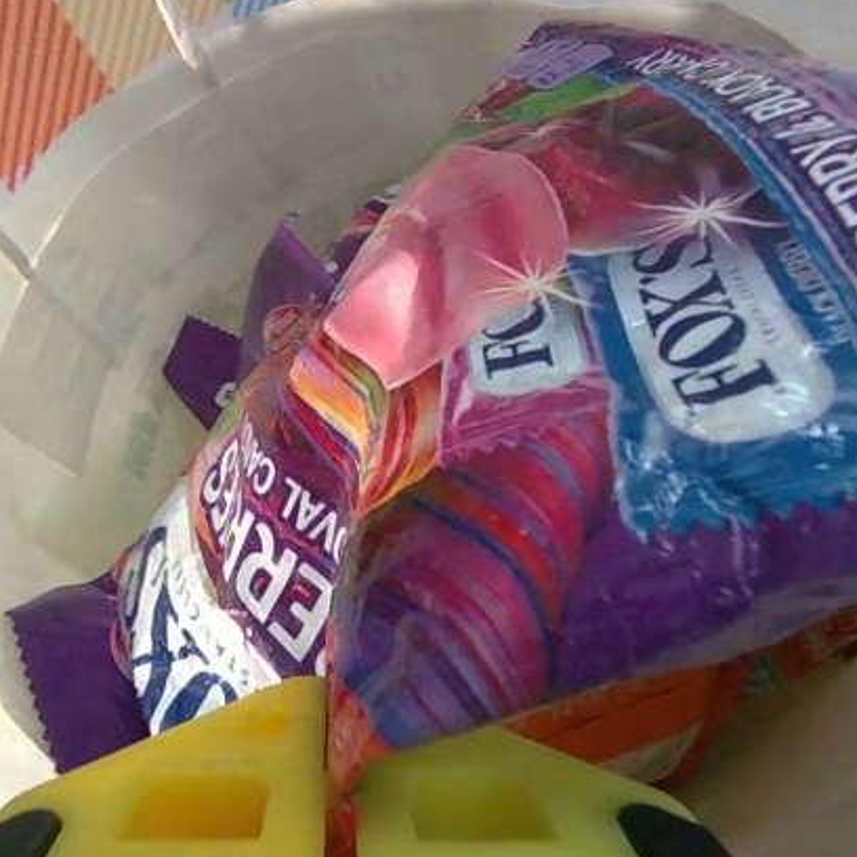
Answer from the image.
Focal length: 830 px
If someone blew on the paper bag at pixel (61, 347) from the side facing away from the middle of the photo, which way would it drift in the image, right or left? Right
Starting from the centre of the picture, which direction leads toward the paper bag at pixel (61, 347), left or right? Left
